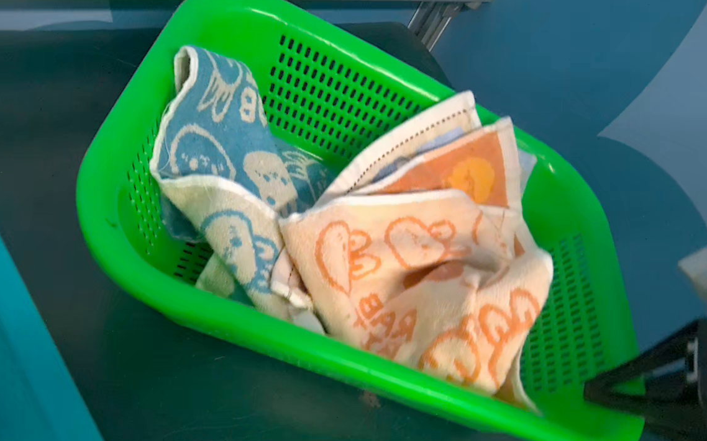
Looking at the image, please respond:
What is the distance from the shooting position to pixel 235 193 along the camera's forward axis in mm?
249

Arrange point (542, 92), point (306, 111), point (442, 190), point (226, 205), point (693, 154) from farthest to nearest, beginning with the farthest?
point (542, 92), point (693, 154), point (306, 111), point (442, 190), point (226, 205)

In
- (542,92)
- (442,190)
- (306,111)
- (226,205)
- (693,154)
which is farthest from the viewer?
(542,92)

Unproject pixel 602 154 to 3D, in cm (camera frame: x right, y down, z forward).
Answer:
(26.7, -6.3, 50.6)

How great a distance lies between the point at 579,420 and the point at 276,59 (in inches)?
13.23

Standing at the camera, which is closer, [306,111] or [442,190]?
[442,190]

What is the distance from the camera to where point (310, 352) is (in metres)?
0.203

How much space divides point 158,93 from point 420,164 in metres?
0.184

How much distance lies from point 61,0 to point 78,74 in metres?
0.053

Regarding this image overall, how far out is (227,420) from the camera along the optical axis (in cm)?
25.2

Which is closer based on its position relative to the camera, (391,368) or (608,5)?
(391,368)

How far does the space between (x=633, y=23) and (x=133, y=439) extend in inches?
21.54

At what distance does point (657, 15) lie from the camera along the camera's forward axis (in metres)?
0.448

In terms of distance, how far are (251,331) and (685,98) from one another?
461 millimetres

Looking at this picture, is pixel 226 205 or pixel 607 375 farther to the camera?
pixel 607 375

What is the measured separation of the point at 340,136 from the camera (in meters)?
0.389

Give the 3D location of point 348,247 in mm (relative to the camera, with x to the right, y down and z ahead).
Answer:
(-5, 19, 282)

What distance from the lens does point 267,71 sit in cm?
35.3

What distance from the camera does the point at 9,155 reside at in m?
0.273

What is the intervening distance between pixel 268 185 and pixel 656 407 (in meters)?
0.281

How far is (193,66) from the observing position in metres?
0.264

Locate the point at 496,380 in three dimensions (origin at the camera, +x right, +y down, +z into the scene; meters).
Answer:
(0.088, 0.095, 0.264)

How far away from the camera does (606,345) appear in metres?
0.319
